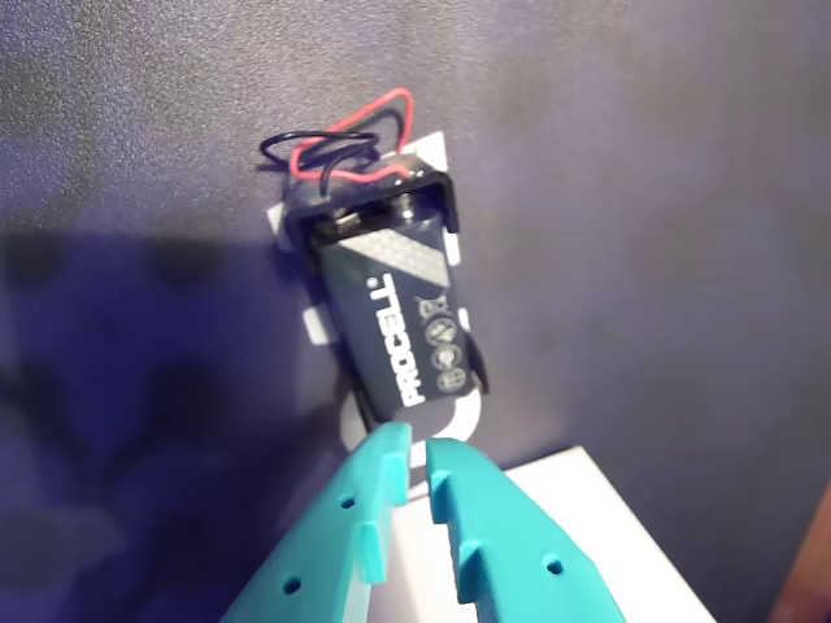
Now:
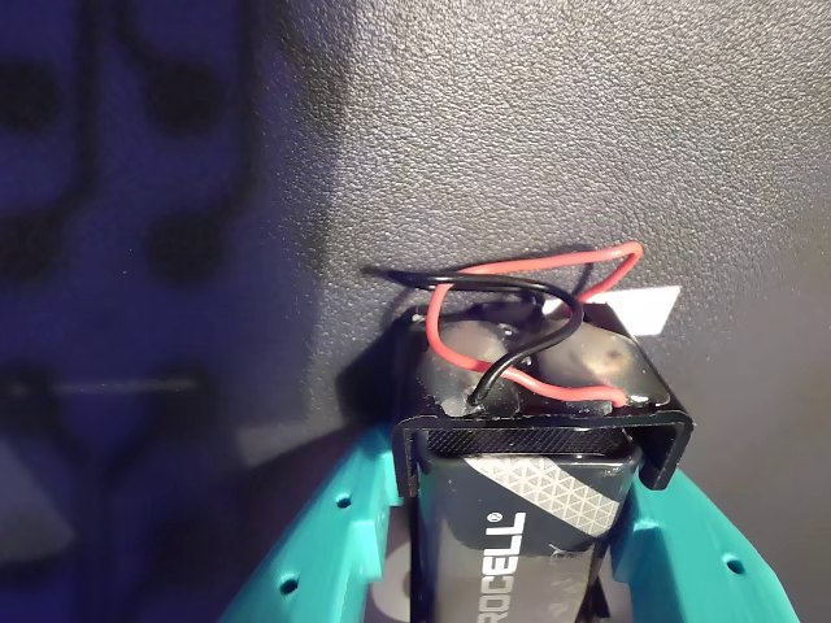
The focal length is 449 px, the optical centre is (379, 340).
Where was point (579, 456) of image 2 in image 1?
moved
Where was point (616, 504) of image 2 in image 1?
on the gripper
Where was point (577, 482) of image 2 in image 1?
moved
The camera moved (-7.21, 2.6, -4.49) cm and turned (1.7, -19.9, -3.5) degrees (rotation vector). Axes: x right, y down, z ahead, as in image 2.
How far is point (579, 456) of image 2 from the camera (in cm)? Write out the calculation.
In image 1: it moved, so can't triangulate
Depth ≈ 8.0 cm
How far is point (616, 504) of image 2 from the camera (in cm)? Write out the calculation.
In image 1: it moves with the camera, so can't triangulate
Depth ≈ 8.3 cm
